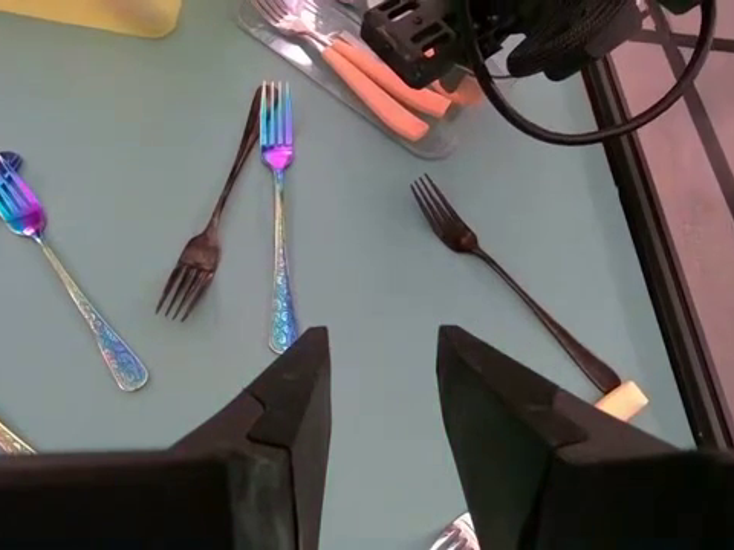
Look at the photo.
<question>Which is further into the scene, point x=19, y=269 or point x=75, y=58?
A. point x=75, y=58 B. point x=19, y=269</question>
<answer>A</answer>
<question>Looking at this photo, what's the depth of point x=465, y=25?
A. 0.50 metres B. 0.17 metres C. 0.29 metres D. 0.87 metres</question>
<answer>C</answer>
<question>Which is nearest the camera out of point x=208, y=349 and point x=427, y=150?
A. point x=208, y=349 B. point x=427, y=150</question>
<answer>A</answer>
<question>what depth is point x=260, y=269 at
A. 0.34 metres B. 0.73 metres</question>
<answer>A</answer>
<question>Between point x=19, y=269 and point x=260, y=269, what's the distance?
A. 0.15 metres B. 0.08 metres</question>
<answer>A</answer>
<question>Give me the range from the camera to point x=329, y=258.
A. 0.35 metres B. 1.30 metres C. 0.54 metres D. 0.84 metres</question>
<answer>A</answer>
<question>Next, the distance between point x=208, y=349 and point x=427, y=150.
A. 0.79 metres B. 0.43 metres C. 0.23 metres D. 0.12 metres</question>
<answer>C</answer>
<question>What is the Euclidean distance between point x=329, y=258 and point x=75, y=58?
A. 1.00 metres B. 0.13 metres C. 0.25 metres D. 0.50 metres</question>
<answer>C</answer>
